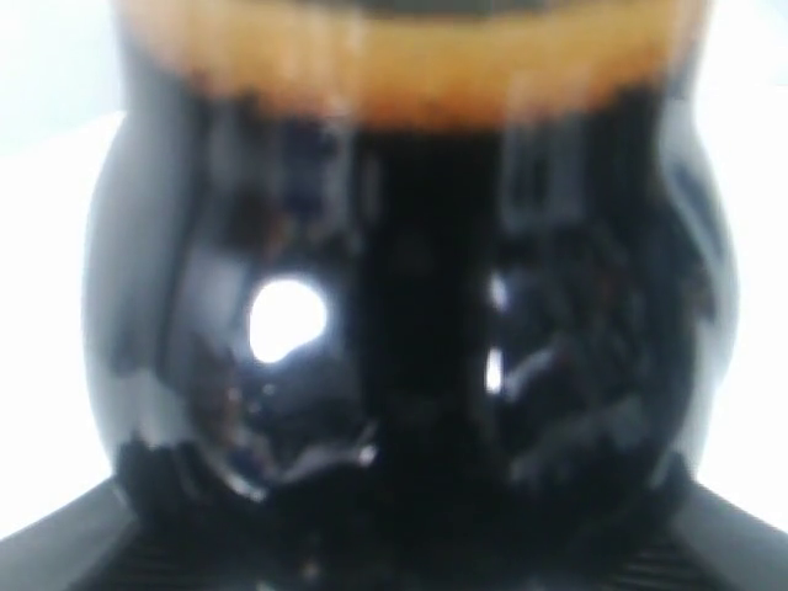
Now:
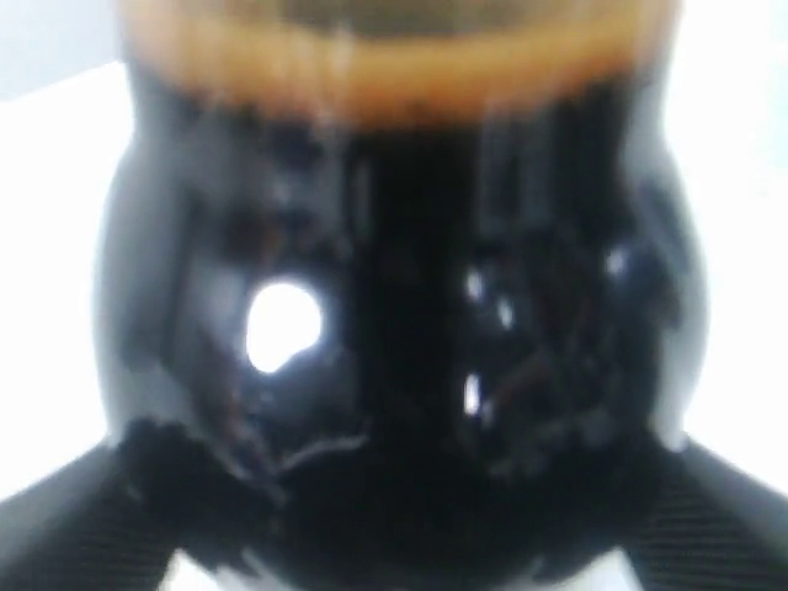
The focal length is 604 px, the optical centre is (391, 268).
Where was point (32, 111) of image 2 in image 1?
[27, 166]
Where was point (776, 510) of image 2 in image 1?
on the gripper
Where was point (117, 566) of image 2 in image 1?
on the gripper
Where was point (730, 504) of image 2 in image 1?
on the gripper
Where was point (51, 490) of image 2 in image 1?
on the gripper
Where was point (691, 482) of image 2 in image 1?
on the gripper
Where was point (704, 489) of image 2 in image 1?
on the gripper
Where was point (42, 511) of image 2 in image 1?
on the gripper
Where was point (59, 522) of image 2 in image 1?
on the gripper
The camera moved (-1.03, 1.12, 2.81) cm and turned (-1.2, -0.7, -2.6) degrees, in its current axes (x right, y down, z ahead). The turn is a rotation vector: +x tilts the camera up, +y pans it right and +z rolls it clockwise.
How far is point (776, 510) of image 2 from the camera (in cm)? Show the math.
Same point in image 1: it moves with the camera, so can't triangulate
Depth by eye ≈ 7.8 cm
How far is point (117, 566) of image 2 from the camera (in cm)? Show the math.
Same point in image 1: it moves with the camera, so can't triangulate
Depth by eye ≈ 9.7 cm
